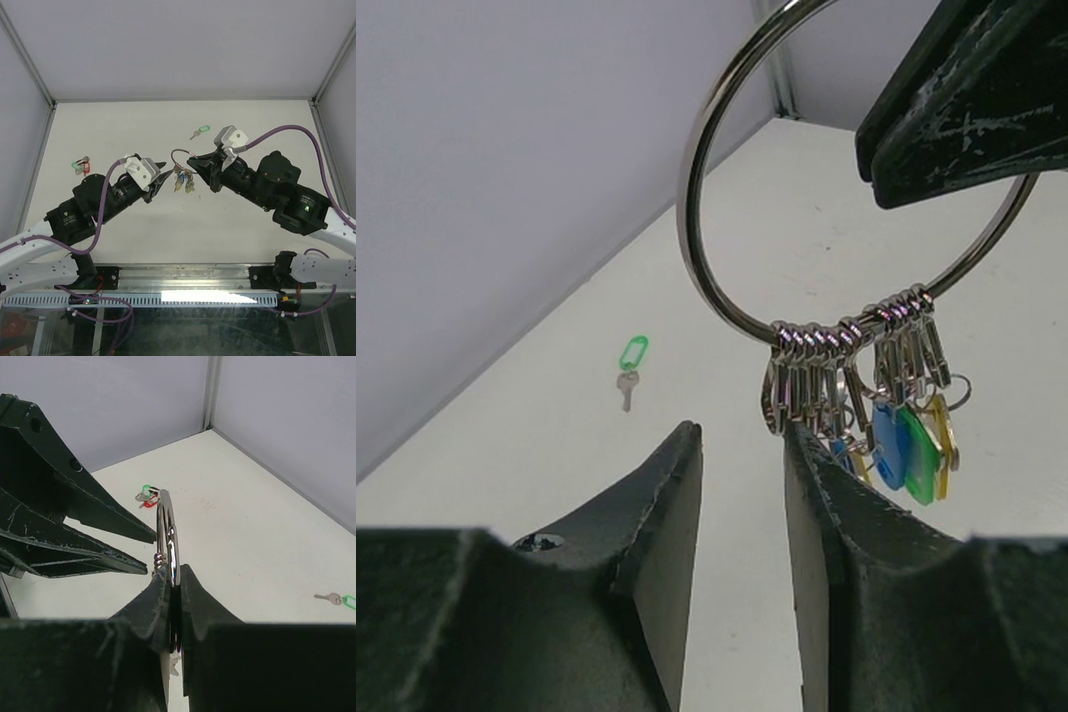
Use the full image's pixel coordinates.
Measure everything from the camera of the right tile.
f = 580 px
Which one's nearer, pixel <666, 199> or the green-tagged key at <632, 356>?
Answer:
The green-tagged key at <632, 356>, by the look of it.
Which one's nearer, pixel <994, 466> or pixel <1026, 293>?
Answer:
Pixel <994, 466>, by the look of it.
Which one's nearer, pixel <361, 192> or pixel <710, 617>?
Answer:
Pixel <710, 617>, by the look of it.
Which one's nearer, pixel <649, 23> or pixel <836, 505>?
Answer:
Pixel <836, 505>, by the look of it.
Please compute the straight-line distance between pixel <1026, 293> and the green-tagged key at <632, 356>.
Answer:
Looks like 413 mm.
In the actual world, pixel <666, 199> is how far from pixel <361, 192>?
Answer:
About 387 mm.
